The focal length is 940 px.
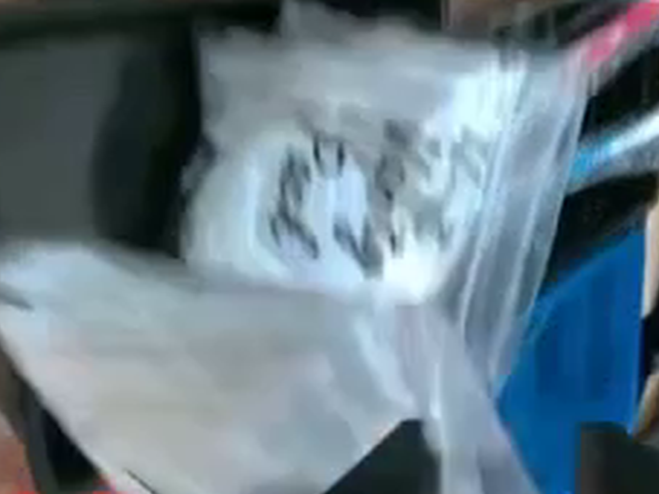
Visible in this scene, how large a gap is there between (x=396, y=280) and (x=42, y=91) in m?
0.10

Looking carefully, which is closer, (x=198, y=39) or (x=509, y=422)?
(x=198, y=39)

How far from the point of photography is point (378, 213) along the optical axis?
0.26 m

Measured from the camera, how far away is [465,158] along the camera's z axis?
263 mm

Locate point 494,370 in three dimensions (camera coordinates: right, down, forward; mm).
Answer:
(50, 37, 282)

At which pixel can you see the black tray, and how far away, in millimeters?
[44,94], 255 millimeters

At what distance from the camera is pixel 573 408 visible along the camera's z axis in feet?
1.51

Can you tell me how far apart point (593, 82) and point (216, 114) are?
0.535 feet

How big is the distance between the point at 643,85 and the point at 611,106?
21 mm

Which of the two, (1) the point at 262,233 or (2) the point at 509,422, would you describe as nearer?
(1) the point at 262,233

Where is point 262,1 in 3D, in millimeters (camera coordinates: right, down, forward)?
(-19, -72, 285)

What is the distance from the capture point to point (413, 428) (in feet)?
0.34

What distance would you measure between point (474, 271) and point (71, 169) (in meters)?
0.12

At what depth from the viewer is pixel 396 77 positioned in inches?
10.39

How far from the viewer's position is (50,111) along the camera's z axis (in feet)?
0.84

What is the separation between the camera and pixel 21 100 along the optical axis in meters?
0.25

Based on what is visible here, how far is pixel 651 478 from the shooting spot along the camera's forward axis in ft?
0.28

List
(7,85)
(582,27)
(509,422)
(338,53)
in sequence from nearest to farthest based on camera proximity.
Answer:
(7,85), (338,53), (582,27), (509,422)

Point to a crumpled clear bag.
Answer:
(335,207)
